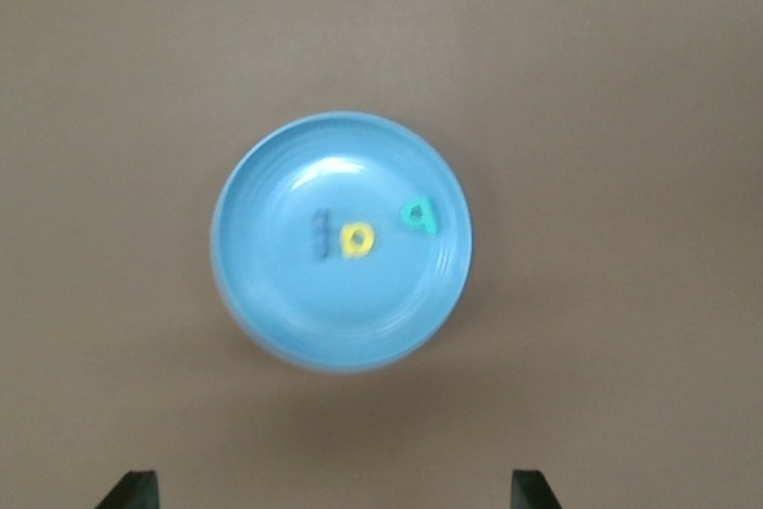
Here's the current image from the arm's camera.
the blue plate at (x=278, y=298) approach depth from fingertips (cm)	32
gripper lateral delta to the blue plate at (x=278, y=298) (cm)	left by 7
